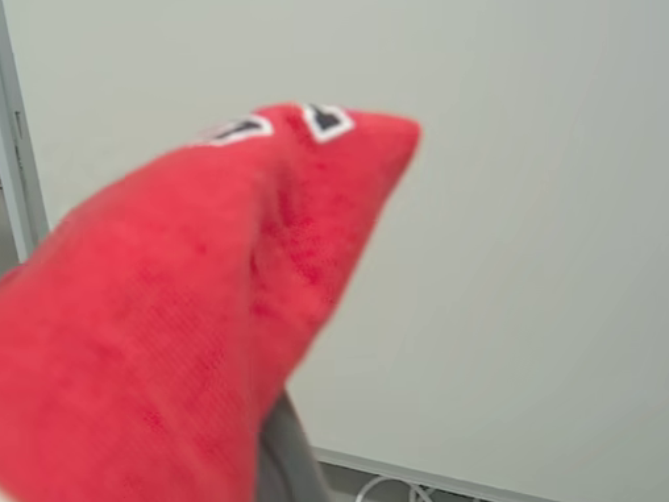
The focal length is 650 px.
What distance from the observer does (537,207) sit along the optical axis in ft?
2.098

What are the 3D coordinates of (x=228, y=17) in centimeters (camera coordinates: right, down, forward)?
(-10.9, -23.8, 66.0)

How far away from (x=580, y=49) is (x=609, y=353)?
284mm

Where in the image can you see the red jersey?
[157,352]

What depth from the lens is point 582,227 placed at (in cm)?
63.4

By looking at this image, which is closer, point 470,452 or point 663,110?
point 663,110

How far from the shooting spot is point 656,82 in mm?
574

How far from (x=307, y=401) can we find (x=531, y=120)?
40.6cm

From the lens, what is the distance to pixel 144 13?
0.686 metres

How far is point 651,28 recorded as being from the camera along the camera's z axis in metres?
0.561

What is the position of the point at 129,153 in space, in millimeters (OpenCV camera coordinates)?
(-248, -119, 759)

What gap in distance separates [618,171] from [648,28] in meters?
0.117

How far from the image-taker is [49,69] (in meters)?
0.753

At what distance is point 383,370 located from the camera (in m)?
0.756

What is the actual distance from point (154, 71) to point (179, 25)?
0.199 feet

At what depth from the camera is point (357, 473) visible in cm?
89.9

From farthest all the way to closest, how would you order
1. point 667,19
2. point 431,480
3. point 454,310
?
point 431,480, point 454,310, point 667,19

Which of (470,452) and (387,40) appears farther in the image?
(470,452)
